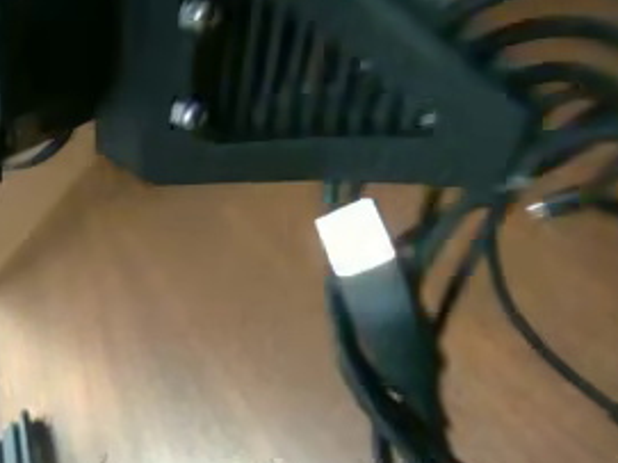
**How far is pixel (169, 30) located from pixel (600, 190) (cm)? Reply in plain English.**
It's about 26.2 centimeters.

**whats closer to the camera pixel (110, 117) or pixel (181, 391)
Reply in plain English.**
Pretty sure it's pixel (110, 117).

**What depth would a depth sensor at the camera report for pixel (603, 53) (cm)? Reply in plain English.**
Close to 41.0 centimeters.

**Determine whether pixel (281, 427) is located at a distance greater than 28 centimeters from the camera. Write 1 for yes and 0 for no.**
1

